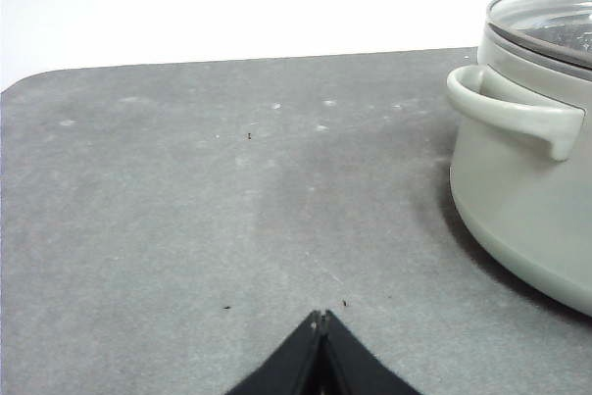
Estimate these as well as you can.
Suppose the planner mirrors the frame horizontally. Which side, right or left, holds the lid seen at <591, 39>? left
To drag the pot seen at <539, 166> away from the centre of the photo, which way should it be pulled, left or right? right
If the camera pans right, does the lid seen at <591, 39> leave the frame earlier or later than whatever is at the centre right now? later
